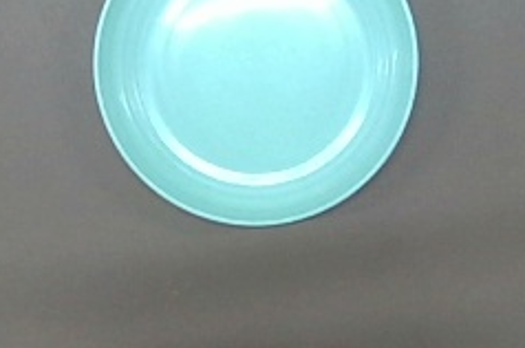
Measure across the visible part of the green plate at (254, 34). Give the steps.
Real span ≈ 19.5 cm
Edge pixels: (95, 63), (415, 63)
Span in pixels = 415 - 95 = 320 px
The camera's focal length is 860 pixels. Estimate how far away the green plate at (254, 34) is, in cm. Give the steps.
Depth = focal length × real span / span in pixels = 860 × 19.5 / 320 = 52.4 cm
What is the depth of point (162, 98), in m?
0.542
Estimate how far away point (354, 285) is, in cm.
55.9
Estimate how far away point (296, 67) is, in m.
0.536
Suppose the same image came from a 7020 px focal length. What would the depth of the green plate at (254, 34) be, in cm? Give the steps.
Depth = focal length × real span / span in pixels = 7020 × 19.5 / 320 = 427.8 cm
